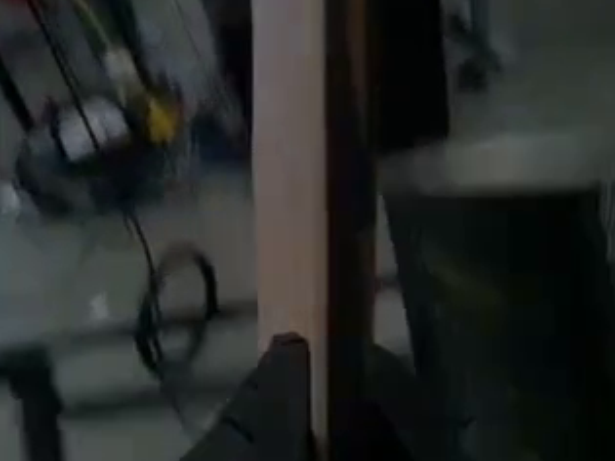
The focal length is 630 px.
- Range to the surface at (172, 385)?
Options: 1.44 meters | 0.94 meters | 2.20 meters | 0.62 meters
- 1.44 meters
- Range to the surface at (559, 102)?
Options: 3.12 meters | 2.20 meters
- 2.20 meters
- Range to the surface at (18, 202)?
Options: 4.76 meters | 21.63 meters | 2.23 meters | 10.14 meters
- 2.23 meters
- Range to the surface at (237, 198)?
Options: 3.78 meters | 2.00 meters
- 2.00 meters
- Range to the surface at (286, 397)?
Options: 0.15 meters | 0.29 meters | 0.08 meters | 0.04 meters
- 0.08 meters
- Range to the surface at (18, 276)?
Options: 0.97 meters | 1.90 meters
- 1.90 meters
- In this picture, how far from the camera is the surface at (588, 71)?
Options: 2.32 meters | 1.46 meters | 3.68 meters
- 2.32 meters
